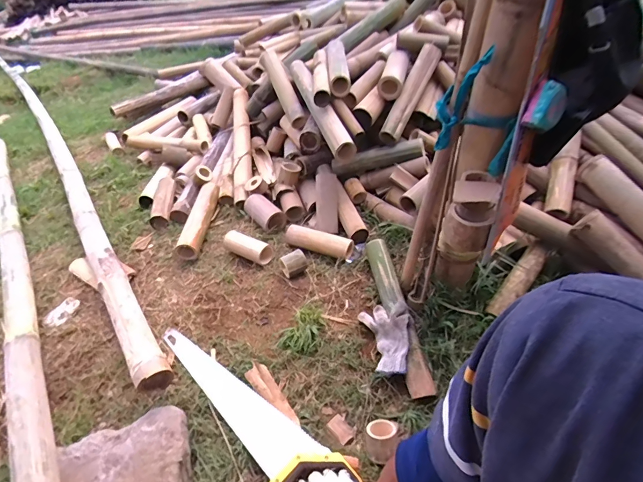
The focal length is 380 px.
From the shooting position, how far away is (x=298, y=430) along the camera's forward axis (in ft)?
2.517

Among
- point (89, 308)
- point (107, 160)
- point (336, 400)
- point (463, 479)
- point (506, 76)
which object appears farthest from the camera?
point (107, 160)

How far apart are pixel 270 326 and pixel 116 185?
37.86 inches

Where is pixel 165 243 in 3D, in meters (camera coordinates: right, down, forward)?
(-0.497, 0.010, 1.207)

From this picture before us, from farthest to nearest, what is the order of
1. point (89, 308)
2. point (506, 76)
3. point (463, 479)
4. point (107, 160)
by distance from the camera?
point (107, 160), point (89, 308), point (506, 76), point (463, 479)

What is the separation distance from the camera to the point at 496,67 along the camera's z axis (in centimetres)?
56.5

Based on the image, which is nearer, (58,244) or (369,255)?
(369,255)

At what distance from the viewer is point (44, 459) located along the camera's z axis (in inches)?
24.51

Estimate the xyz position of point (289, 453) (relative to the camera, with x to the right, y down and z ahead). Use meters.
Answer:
(-0.063, 0.419, 0.745)

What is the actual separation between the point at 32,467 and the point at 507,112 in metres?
0.943

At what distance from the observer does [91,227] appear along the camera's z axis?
1.162 meters

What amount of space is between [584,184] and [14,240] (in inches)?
65.95

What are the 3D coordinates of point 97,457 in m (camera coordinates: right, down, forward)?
(-0.427, 0.414, 0.722)

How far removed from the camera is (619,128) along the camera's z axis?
1106mm

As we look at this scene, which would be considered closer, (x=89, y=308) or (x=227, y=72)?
(x=89, y=308)

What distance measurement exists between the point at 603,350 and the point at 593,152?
3.931 feet

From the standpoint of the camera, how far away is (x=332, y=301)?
993 millimetres

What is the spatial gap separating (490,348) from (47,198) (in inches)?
68.08

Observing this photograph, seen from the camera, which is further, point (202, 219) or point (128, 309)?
point (202, 219)

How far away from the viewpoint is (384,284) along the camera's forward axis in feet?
3.117

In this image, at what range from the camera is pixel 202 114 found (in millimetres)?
1729

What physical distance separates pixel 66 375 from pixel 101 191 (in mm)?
819

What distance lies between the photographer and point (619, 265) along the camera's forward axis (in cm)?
92.4
